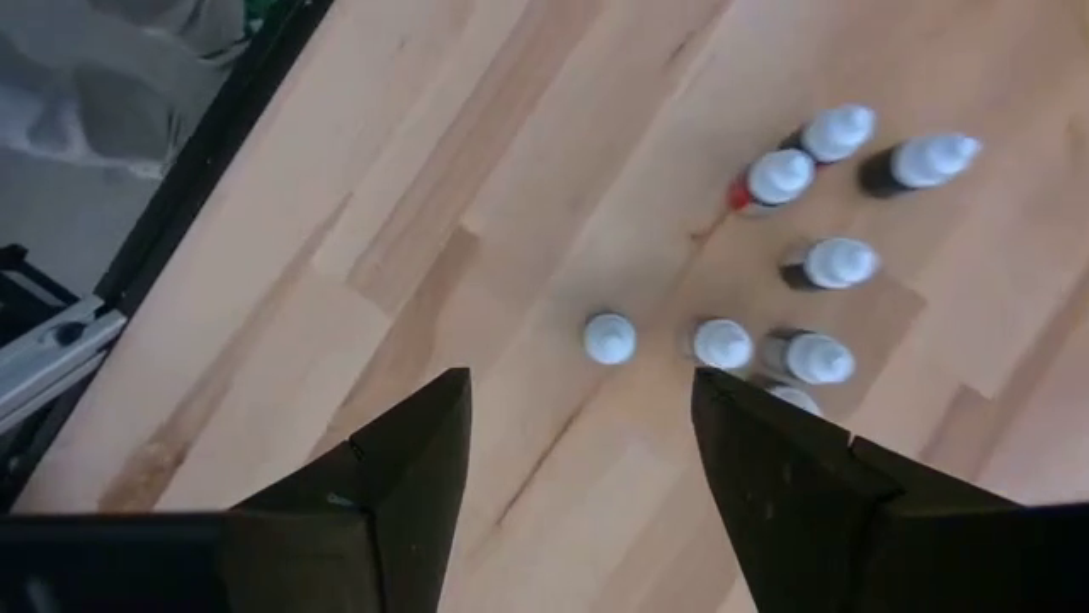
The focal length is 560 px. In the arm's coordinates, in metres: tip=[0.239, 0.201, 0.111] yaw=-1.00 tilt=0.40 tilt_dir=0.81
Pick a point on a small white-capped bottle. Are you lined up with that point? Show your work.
Small white-capped bottle: at (610, 331)
Where the gripper would land: (595, 365)
Error right in the picture ≈ 0.005 m
Error up in the picture ≈ 0.011 m
Picture right, in the arm's axes = (cos(yaw), sin(yaw)) = (cos(-1.00), sin(-1.00)) = (0.540, -0.841)
Picture up, in the arm's axes = (-sin(yaw), cos(yaw)) = (0.841, 0.540)
Move = error right · picture right + error up · picture up = 0.005 · (0.540, -0.841) + 0.011 · (0.841, 0.540) = (0.012, 0.002) m
Target = tip + move = (0.239, 0.201) + (0.012, 0.002) = (0.251, 0.203) m
Distance to move = √(0.012² + 0.002²) = 0.012 m
Lined up (within 0.02 m)? 0.012 < 0.02, so yes
